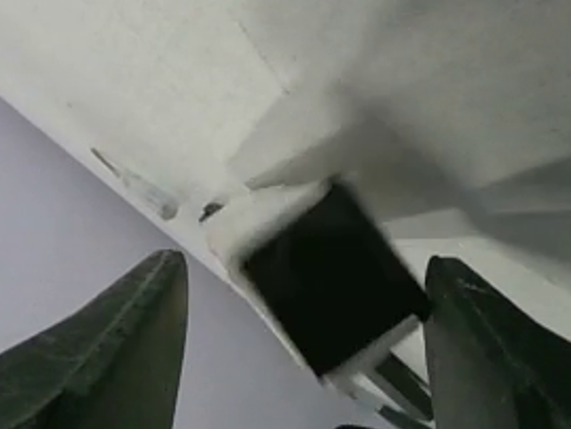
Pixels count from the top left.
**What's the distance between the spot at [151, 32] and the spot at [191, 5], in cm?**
4.4 centimeters

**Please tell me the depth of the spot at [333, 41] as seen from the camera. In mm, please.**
122 millimeters

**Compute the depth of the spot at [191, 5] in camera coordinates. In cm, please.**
15.6 centimeters

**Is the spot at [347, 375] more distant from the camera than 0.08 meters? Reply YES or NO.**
YES

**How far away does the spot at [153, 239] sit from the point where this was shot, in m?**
0.922 meters

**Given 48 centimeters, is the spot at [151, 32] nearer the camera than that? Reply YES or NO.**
YES

